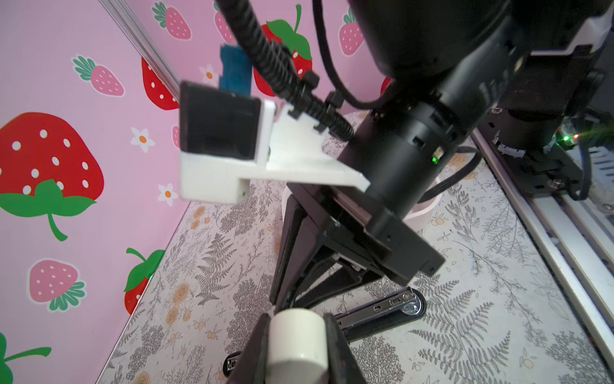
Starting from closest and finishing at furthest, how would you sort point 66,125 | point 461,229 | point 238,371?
point 238,371 → point 461,229 → point 66,125

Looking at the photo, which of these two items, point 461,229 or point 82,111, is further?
point 82,111

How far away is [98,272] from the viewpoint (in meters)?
0.453

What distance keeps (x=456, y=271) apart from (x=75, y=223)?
68.0 centimetres

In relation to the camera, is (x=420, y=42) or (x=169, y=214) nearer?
(x=420, y=42)

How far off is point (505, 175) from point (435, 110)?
342 mm

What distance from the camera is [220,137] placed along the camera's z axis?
3.34 inches

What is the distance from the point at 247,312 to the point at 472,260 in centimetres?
35.1

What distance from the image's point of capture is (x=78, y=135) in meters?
0.456

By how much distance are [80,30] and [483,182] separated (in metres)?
0.871

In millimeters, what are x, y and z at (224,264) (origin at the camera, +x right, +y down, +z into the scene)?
(-155, 124, 454)

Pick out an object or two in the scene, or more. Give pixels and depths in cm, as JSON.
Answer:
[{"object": "small beige stapler", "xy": [295, 356], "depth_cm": 6.6}]

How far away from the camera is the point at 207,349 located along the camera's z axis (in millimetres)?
357

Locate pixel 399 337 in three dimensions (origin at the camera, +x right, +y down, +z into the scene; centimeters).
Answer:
(13.0, 16.2, 27.3)

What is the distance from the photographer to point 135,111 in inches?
22.48

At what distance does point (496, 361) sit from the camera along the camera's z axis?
0.755 feet

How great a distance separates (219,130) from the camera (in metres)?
0.084

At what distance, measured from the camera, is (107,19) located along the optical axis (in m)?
0.538
